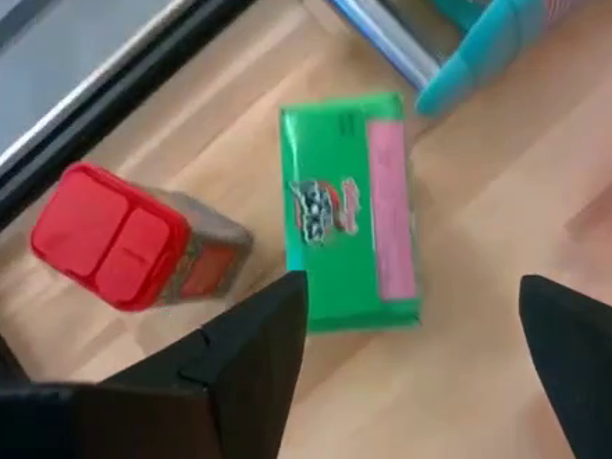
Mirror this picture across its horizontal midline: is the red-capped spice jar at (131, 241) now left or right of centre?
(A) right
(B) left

B

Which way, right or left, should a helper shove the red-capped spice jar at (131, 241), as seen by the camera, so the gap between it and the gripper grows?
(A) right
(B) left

B

